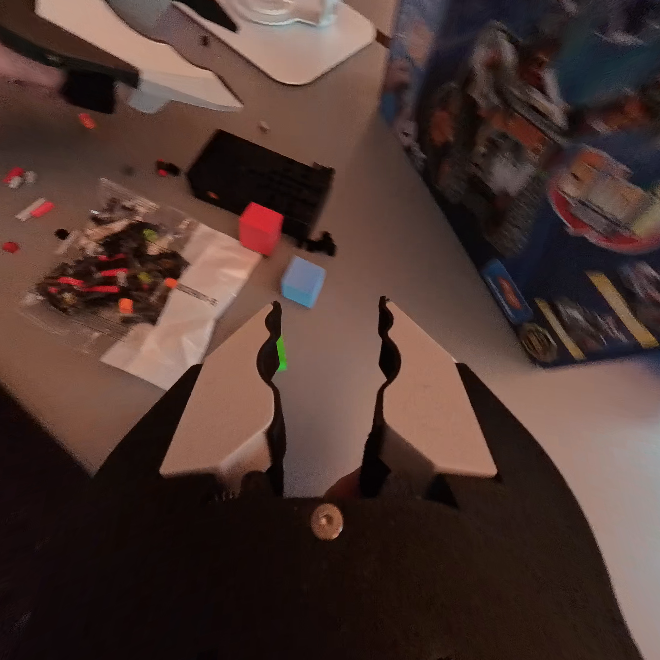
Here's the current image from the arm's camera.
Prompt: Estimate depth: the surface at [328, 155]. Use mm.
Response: about 277 millimetres

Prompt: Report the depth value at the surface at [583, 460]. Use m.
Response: about 0.22 metres

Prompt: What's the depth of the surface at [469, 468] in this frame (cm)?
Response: about 6 centimetres

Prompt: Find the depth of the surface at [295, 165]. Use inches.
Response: about 9 inches

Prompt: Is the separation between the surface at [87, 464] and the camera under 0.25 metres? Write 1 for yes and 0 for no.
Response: 1

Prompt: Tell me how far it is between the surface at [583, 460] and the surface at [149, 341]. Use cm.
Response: about 34 centimetres

